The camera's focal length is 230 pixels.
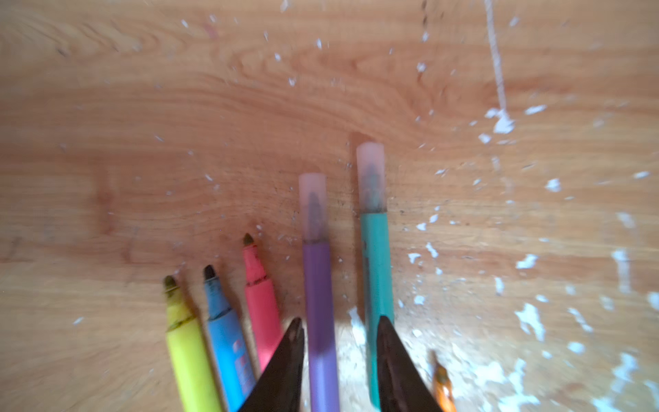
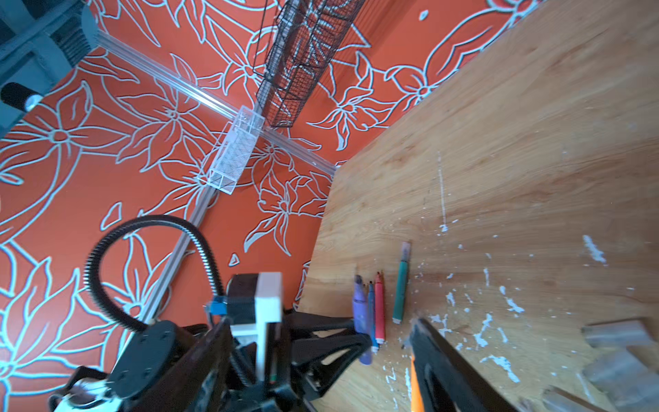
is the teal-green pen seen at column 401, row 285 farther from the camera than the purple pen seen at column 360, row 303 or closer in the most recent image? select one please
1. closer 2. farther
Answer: 2
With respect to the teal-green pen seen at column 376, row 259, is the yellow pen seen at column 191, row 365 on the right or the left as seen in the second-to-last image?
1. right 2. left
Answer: 2
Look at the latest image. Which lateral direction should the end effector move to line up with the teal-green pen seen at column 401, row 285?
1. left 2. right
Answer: 2
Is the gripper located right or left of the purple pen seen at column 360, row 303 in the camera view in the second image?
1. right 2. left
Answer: 2
